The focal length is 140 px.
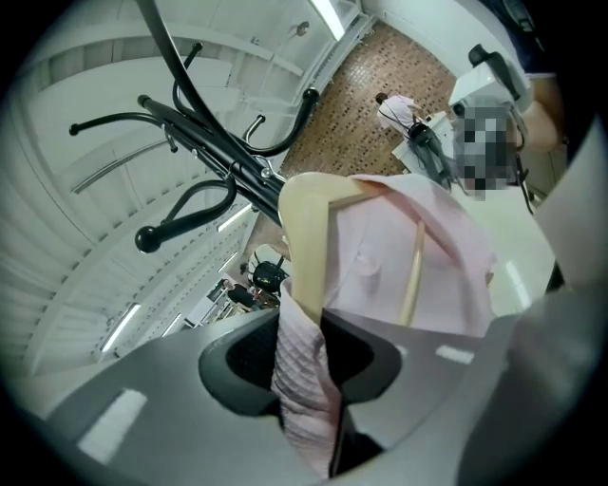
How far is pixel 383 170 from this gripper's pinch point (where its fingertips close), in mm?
3138

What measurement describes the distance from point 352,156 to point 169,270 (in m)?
4.370

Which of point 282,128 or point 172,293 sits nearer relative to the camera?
point 282,128

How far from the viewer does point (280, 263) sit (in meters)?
1.308

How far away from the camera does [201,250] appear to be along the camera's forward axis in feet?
11.251

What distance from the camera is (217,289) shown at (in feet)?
15.876

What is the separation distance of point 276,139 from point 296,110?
86.7 centimetres

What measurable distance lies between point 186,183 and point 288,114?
192.7 cm

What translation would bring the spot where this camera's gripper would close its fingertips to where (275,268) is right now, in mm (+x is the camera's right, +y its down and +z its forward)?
(-225, 206, 1171)

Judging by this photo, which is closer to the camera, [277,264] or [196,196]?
[277,264]

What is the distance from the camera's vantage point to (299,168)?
3.059 metres

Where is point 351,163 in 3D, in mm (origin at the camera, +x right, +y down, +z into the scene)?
(1011, -1507, 2562)

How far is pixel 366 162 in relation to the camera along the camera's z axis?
8.012 feet

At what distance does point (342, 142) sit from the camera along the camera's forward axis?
236.7 cm

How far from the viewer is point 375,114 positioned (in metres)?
1.818

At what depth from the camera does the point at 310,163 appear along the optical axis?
9.486ft

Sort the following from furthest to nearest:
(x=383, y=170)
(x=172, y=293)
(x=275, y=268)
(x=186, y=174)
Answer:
(x=172, y=293), (x=383, y=170), (x=186, y=174), (x=275, y=268)

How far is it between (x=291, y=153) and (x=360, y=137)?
1473mm

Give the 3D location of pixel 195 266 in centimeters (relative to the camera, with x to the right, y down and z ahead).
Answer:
(-308.1, 78.7, 365.9)

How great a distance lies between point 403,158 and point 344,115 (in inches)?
50.63

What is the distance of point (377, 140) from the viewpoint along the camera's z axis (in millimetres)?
2108

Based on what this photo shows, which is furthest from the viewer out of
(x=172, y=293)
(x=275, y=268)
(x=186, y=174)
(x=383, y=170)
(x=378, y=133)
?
(x=172, y=293)

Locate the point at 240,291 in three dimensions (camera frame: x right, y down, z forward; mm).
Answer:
(-1328, 1179, 2998)

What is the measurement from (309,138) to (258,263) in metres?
2.627

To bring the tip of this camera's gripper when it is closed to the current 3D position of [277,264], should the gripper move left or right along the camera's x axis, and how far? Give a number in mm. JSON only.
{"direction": "left", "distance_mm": 210}

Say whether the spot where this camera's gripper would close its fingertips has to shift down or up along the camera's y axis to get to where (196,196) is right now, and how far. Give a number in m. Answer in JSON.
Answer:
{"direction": "up", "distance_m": 0.769}
